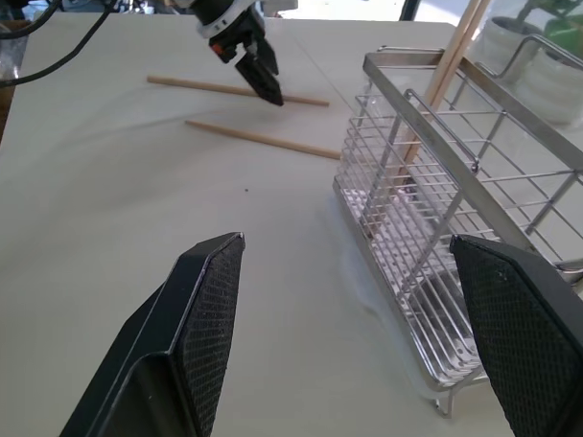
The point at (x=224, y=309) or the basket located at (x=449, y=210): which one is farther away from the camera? the basket located at (x=449, y=210)
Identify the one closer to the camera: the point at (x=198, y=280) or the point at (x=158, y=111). the point at (x=198, y=280)
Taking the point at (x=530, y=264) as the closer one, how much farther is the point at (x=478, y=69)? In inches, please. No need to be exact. about 8 inches
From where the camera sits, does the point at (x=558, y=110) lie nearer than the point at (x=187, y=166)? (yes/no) no
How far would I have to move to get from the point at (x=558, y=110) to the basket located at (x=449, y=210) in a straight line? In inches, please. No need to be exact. about 19 inches
